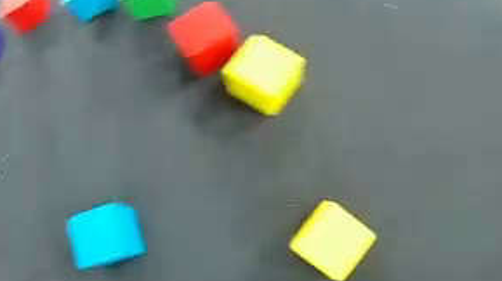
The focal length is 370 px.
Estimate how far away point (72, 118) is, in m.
0.236
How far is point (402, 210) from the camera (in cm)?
20.7
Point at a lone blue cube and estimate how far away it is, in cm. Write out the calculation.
Position in the image: (105, 235)
Opposite edges: (97, 207), (112, 265)
Span in the image = √((112 - 97)² + (265 - 207)²) = 60 px
Actual span ≈ 3.3 cm
Depth = focal length · actual span / span in the image = 370 · 3.3 / 60 = 20.4 cm
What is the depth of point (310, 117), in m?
0.220
